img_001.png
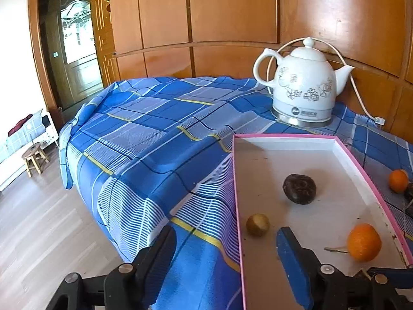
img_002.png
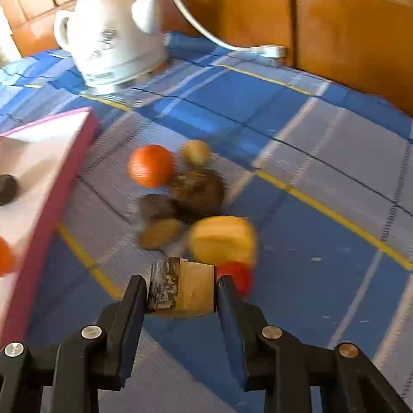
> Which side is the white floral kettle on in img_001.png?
Right.
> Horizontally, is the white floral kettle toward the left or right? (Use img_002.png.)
Left.
